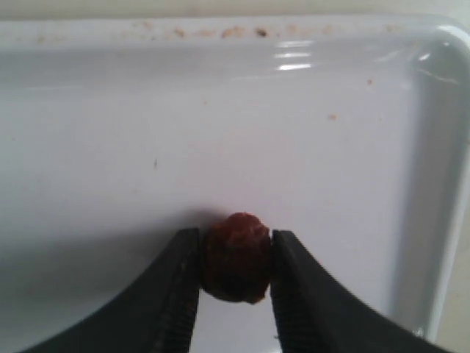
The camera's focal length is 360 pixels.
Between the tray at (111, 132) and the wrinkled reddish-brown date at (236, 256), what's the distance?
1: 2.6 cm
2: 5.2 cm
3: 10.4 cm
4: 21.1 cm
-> 2
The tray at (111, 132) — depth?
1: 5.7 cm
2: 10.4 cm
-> 2
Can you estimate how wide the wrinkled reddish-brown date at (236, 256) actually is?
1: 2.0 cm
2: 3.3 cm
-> 1
